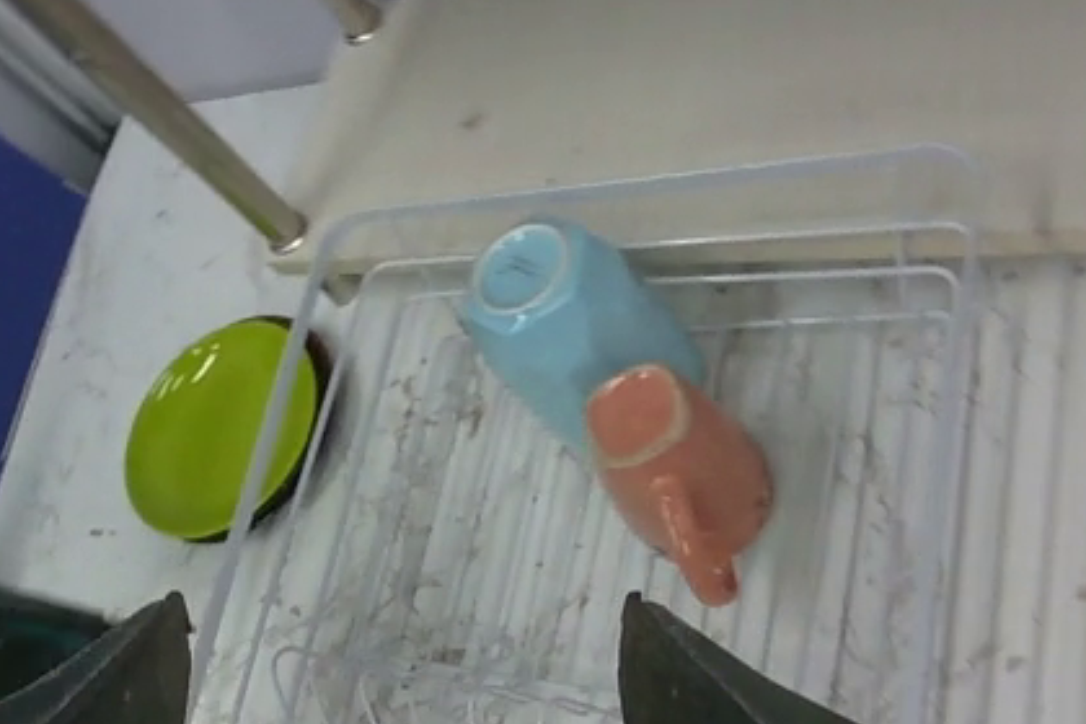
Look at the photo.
(1) For the dish rack at 425,722, the stationary target, which direction must the terracotta mug be moved horizontally in the image? Answer in JSON.
Solution: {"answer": "left"}
(2) The dish rack at 425,722 stays where it is. Does the terracotta mug need to move up or down in the image to get there? Answer in JSON.
Solution: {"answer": "down"}
(3) For grasp planning: is the width of the terracotta mug less than 8.4 cm? Answer in JSON.
Solution: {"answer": true}
